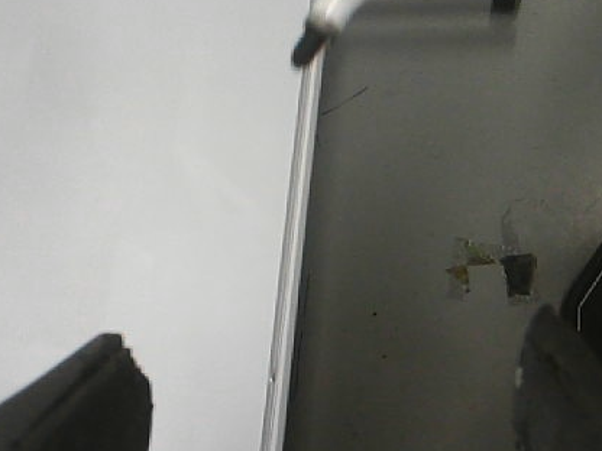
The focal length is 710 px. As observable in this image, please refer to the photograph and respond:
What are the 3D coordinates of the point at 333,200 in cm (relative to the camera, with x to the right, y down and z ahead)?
(5.4, -4.2, 116.1)

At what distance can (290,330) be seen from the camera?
1.530ft

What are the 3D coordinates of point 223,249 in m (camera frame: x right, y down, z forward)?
(-0.047, 0.015, 0.437)

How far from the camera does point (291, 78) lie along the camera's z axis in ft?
1.59

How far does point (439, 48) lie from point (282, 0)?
74.6 centimetres

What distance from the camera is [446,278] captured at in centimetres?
108.8

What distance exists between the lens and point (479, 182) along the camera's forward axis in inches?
43.58

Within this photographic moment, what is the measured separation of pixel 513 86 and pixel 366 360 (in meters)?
0.49

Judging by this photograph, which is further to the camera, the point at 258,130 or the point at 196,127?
the point at 258,130

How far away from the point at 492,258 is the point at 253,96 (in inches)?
27.90

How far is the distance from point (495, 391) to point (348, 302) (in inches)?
10.15

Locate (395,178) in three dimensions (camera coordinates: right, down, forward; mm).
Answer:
(154, -76, 1143)

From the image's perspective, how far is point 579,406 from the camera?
0.09 metres

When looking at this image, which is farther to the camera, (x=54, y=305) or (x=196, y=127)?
(x=196, y=127)

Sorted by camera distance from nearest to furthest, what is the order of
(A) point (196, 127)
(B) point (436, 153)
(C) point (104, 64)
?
(C) point (104, 64) < (A) point (196, 127) < (B) point (436, 153)

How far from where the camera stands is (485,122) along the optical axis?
112.6 cm

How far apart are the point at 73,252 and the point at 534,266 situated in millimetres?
833

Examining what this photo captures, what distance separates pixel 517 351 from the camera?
3.214 ft

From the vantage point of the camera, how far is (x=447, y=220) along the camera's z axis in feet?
3.63

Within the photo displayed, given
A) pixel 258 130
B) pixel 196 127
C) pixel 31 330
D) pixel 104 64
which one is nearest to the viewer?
pixel 31 330

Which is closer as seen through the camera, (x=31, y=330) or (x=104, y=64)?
(x=31, y=330)

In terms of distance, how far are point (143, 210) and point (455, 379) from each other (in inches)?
30.10

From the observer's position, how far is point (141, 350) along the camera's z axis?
1.293ft
